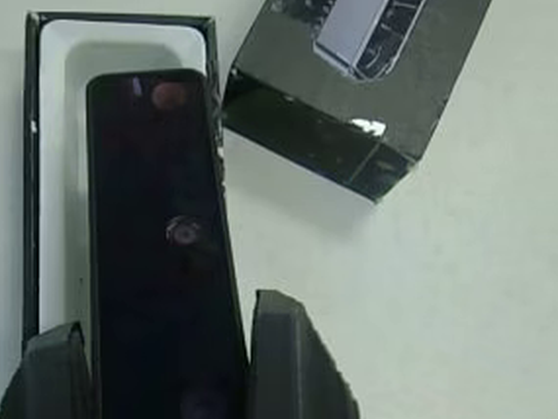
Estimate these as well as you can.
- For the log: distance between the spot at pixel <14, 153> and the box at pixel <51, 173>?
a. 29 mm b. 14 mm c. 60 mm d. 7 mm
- a
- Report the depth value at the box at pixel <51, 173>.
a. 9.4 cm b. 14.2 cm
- b
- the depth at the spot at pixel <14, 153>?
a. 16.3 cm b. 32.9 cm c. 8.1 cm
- a
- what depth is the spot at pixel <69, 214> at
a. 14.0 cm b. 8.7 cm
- a
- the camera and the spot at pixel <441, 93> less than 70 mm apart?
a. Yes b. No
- b
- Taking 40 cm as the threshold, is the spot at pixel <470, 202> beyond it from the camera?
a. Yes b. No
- b
